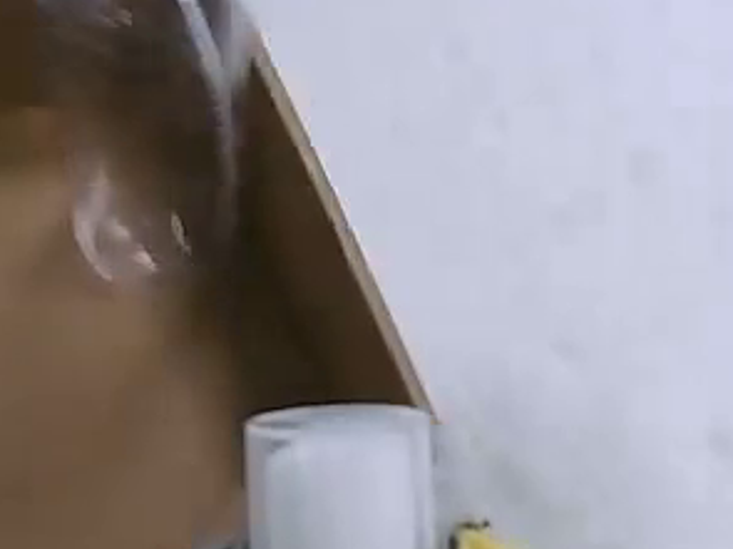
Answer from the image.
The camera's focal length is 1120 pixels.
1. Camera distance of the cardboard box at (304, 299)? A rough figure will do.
11 inches from the camera.
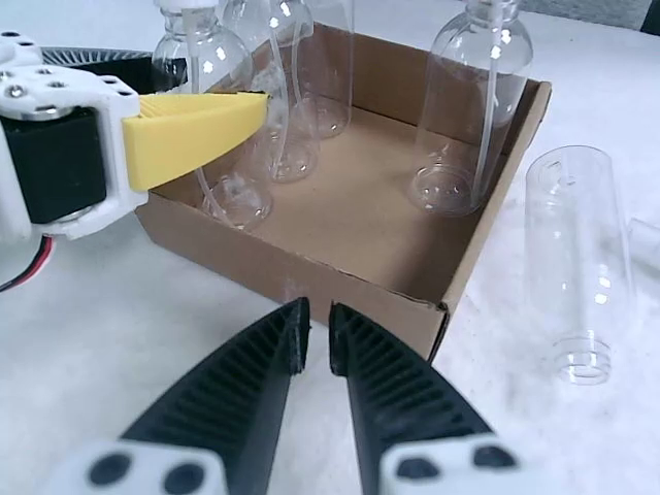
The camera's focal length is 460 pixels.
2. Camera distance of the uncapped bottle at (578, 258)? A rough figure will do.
10 inches from the camera.
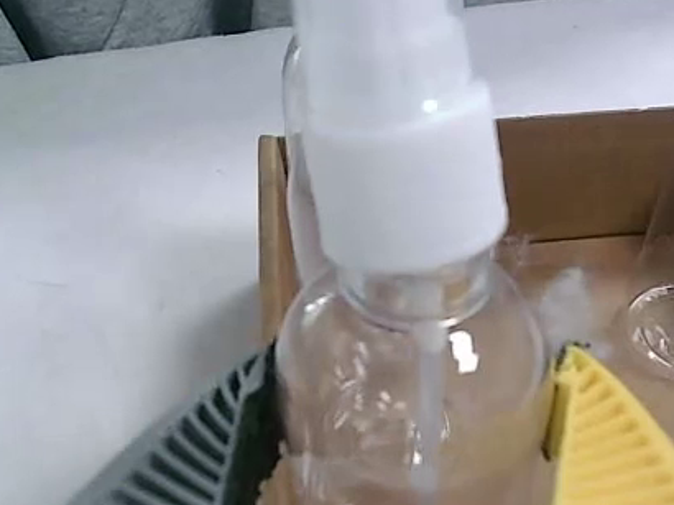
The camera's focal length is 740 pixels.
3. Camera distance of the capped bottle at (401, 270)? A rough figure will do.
4 inches from the camera.
